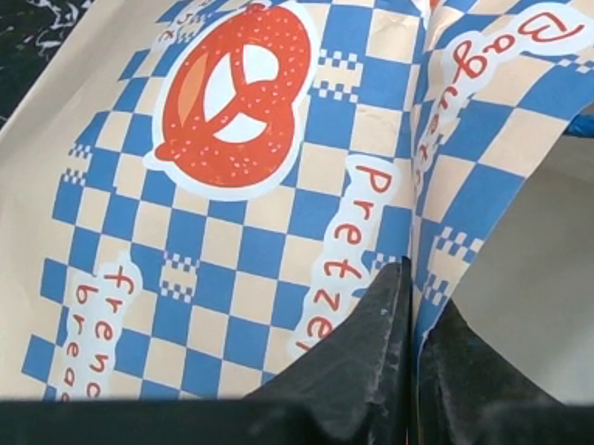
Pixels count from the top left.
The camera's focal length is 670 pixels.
More than 6 centimeters between the camera and the surface at [383, 298]? (Y/N)
Y
Report the depth value at the surface at [202, 79]. (Unit: cm) Digits only.
17.8
If I'm looking through this camera, how far away is the surface at [221, 89]? (Unit: cm) Digits only.
17.4
Would the surface at [512, 17] be more than 10 centimeters from the camera in this shot? (Y/N)
Y
Depth comparison between the surface at [359, 242] and the surface at [124, 410]: which is farther?
surface at [359, 242]
Check whether the distance from the camera to the surface at [315, 127] exceeds 35 centimeters. (Y/N)
N
Any idea how far the surface at [221, 89] is from the surface at [124, 410]? (Unit: cm) Digits only.
14.5
dist the surface at [315, 127] to the surface at [202, 79]? (Unit: cm) Digits only.
3.5
